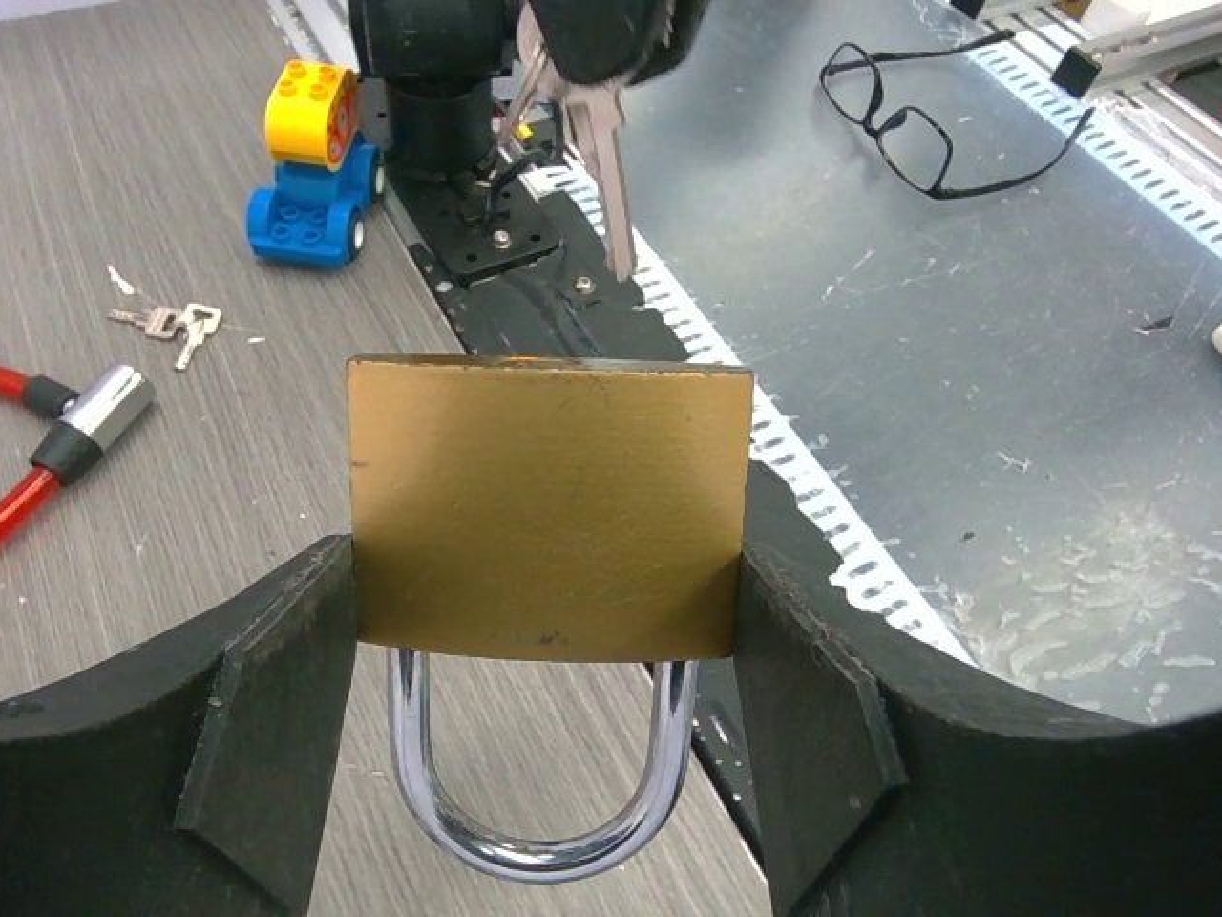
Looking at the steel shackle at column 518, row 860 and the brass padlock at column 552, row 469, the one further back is the steel shackle.
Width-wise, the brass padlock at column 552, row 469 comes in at 6 cm.
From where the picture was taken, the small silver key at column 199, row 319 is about 43 cm away.
